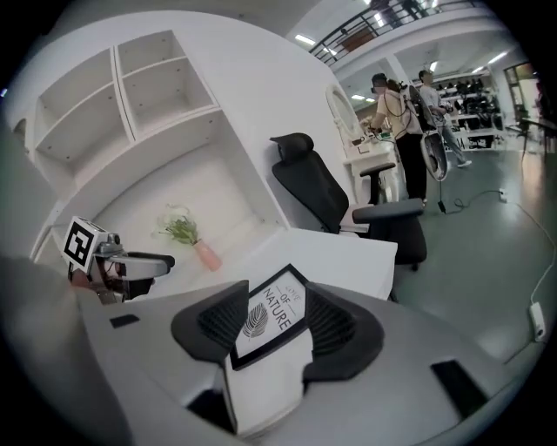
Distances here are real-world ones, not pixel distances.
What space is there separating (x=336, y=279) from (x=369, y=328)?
0.701 feet

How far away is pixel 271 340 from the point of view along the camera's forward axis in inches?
6.78

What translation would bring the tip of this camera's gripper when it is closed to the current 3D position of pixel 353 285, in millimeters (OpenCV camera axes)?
(143, 61, 92)

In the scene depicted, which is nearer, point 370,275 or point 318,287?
point 318,287

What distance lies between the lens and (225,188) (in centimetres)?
61.2

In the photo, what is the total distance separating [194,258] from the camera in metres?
0.54

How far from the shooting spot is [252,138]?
25.27 inches

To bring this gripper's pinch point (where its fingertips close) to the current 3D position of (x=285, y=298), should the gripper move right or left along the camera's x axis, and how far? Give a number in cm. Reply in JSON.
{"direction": "right", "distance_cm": 2.6}

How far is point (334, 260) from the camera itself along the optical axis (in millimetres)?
270

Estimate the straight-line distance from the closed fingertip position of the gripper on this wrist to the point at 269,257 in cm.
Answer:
30.5

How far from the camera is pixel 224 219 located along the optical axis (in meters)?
0.61

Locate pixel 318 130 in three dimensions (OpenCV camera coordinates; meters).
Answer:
(0.351, -0.748, 0.932)

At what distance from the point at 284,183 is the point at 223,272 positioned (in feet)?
1.48

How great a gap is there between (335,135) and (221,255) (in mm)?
1368

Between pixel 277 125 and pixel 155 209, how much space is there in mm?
805

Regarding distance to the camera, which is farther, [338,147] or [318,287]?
[338,147]

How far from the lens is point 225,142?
45.6 centimetres

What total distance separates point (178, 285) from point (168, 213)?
1.170 ft

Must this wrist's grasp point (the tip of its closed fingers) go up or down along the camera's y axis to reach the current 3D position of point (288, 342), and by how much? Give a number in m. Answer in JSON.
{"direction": "down", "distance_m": 0.143}

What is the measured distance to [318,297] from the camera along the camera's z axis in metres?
0.08

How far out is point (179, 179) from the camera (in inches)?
19.51

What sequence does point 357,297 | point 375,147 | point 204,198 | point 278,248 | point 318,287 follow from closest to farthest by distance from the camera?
point 357,297, point 318,287, point 278,248, point 204,198, point 375,147

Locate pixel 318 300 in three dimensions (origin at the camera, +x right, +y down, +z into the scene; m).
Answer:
(0.029, 0.054, 0.078)

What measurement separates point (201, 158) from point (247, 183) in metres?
0.27

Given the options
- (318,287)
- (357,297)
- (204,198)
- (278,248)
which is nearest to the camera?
(357,297)

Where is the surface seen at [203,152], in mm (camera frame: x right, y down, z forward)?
(-349, -328, 538)

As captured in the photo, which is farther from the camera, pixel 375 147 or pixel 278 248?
pixel 375 147
